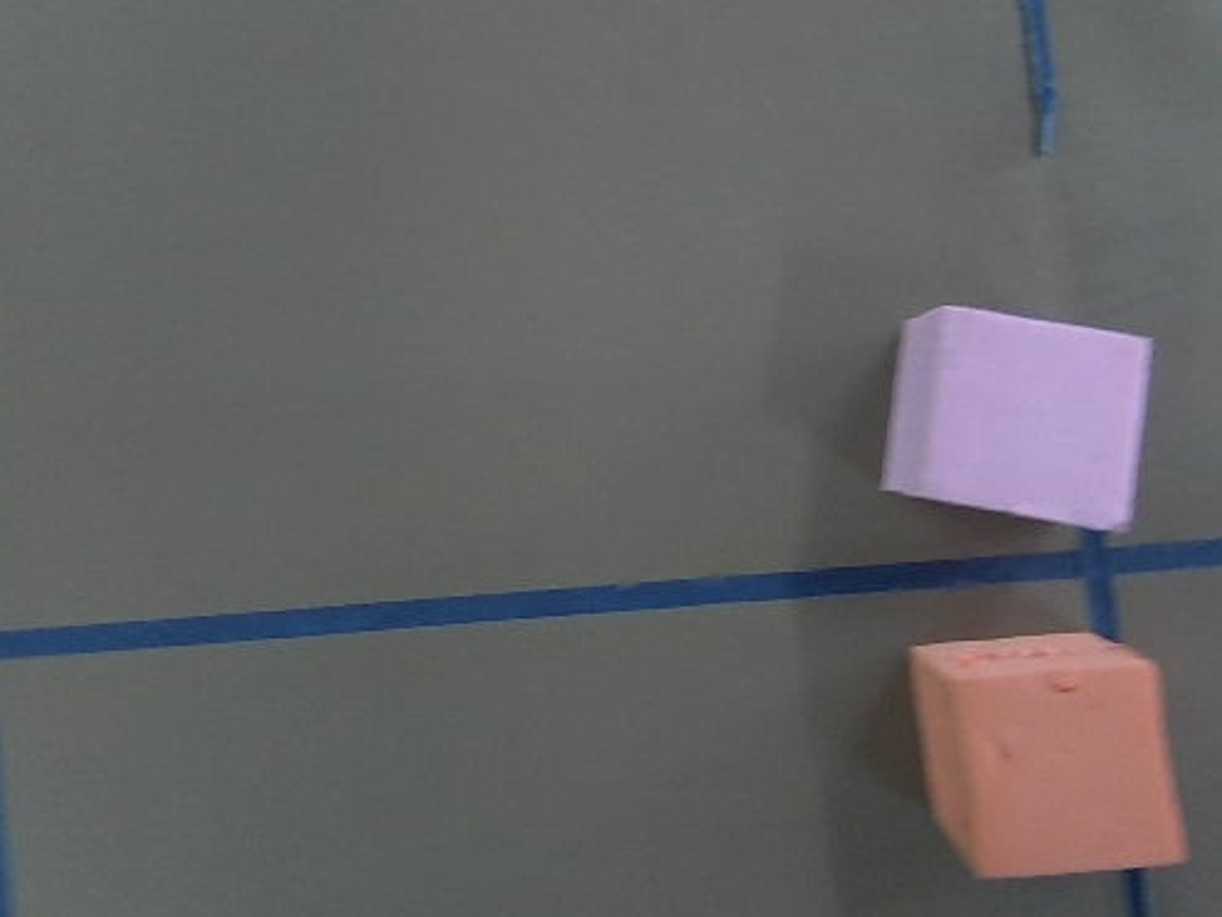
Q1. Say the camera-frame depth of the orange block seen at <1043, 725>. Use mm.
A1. Approximately 335 mm.

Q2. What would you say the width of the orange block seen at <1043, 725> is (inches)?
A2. Approximately 2.9 in.

